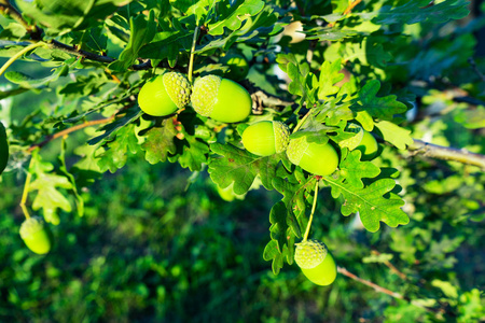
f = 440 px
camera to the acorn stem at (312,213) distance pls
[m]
It's roughly 0.212 m from the lens.

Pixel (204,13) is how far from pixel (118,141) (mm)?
About 77 mm apart.

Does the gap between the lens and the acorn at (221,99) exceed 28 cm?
no

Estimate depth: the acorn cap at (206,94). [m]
That's 0.195 m.

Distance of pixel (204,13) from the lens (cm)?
Pixel (204,13) sits about 20.3 cm away.

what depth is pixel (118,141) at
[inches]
About 8.8 in.

